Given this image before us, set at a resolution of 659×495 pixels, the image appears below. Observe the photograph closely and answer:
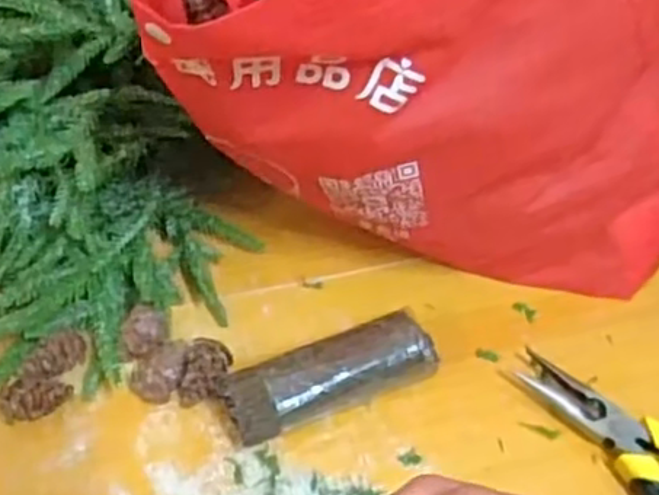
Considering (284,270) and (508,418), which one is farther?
(284,270)

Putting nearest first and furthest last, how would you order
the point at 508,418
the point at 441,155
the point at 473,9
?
the point at 473,9
the point at 441,155
the point at 508,418

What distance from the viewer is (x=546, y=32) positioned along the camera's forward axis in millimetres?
411

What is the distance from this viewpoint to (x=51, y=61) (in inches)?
19.30

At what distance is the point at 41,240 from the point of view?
1.468ft

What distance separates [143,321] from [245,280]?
75 millimetres

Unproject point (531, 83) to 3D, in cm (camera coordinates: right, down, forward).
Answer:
(9.7, -7.9, 41.9)

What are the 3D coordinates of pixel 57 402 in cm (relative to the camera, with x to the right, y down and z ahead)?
(-13.9, 7.9, 43.5)

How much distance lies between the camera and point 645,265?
51.1 cm

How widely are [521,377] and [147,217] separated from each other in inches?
8.73

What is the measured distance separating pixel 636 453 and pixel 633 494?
0.063 feet

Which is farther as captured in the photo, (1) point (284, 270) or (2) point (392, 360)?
(1) point (284, 270)

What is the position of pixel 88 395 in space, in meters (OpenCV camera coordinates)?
(-0.127, 0.078, 0.450)

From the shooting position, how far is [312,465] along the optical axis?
1.413 ft

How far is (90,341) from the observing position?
1.493 ft

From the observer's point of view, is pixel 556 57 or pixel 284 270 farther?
pixel 284 270

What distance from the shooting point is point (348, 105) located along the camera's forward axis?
0.39 meters

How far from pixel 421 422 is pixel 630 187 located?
174 mm

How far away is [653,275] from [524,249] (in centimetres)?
8.9

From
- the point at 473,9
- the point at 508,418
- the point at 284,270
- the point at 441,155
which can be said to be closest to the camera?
the point at 473,9

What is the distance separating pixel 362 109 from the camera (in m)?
0.39

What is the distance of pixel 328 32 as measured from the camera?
33.6 centimetres

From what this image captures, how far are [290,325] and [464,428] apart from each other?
10.9 centimetres
